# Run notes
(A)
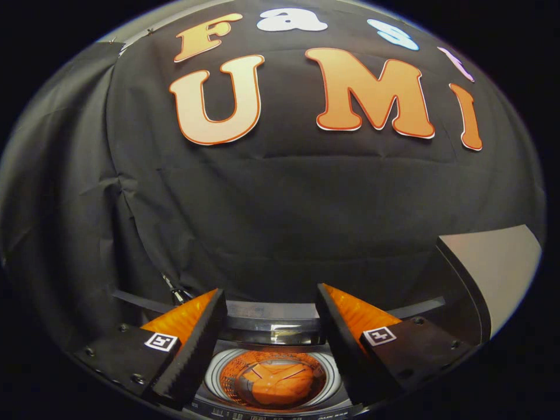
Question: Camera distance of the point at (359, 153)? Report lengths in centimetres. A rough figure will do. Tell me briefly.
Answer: Maybe 47 centimetres.

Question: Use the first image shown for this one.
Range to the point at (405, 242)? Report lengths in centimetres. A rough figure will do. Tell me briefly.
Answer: It's 55 centimetres away.

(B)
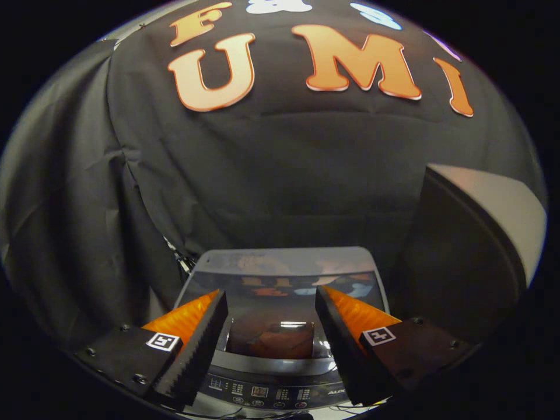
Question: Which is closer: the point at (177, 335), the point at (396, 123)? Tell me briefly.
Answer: The point at (177, 335) sits closer.

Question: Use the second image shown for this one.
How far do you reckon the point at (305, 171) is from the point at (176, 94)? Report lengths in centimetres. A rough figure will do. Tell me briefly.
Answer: Somewhere around 56 centimetres.

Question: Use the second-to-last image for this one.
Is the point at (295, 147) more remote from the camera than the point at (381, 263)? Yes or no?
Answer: No

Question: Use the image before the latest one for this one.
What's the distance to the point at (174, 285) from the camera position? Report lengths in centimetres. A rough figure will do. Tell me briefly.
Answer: Somewhere near 68 centimetres.

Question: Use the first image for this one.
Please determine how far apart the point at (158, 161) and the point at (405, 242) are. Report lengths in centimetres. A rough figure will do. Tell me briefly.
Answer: I'd say 93 centimetres.

